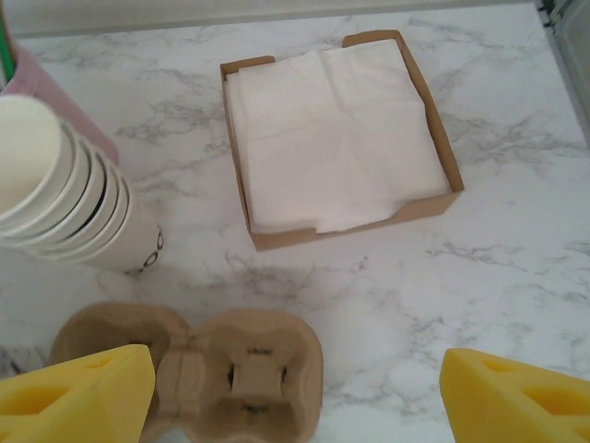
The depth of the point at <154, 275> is 37.9 centimetres.
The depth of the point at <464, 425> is 8.2 centimetres.
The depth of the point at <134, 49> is 49.1 centimetres.
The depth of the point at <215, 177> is 41.7 centimetres.
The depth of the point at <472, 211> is 38.8 centimetres.
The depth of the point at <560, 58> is 45.8 centimetres.
